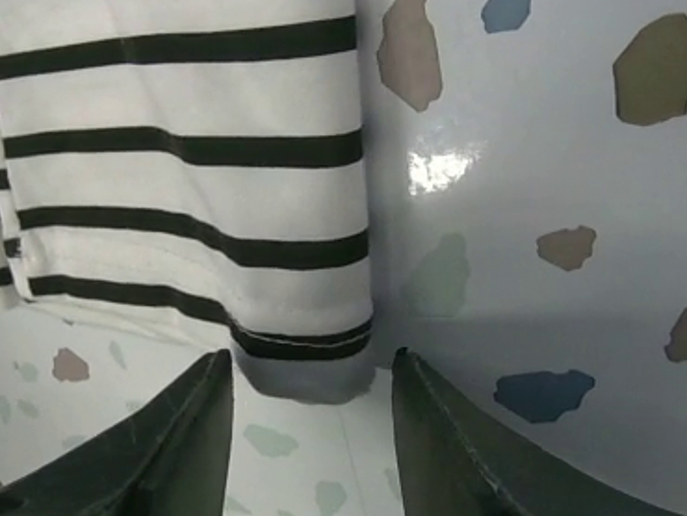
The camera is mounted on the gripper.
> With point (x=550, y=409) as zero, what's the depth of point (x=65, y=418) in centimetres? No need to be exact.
10
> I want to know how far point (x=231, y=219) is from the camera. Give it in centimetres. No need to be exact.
14
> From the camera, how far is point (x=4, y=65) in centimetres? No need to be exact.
16
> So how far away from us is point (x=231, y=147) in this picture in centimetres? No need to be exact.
13
